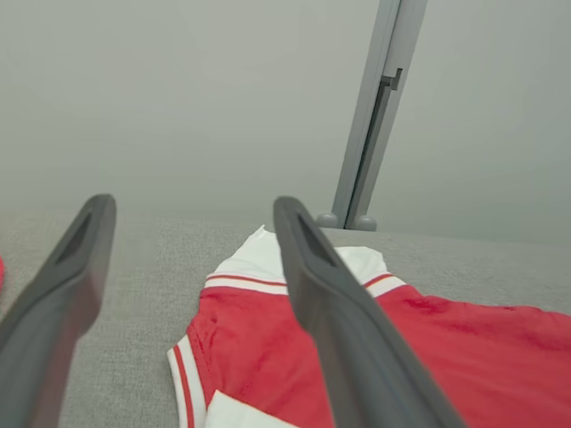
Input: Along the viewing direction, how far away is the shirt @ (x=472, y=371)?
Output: In this image, the depth of the shirt @ (x=472, y=371) is roughly 29.6 cm.
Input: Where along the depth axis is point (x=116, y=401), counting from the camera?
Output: In this image, the depth of point (x=116, y=401) is roughly 22.6 cm.
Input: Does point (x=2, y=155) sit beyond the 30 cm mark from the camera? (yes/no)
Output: yes
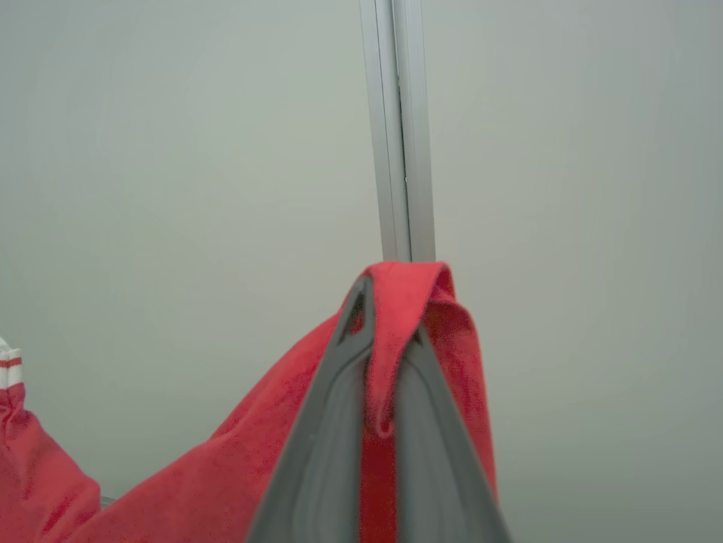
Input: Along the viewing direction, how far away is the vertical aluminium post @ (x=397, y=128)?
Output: In this image, the depth of the vertical aluminium post @ (x=397, y=128) is roughly 45.2 cm.
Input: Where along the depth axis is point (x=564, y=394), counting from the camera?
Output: In this image, the depth of point (x=564, y=394) is roughly 45.2 cm.
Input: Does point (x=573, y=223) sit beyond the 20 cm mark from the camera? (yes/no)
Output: yes
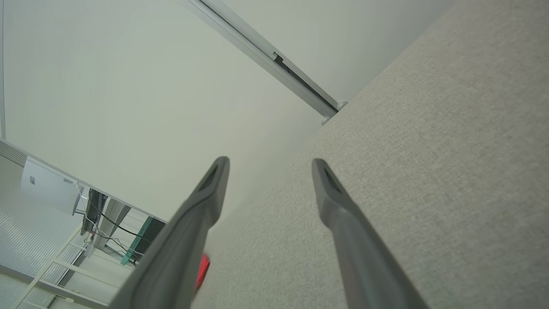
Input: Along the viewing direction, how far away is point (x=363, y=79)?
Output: In this image, the depth of point (x=363, y=79) is roughly 61.9 cm.
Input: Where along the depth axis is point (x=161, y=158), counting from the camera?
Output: In this image, the depth of point (x=161, y=158) is roughly 87.0 cm.
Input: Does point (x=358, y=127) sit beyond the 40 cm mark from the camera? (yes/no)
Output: no
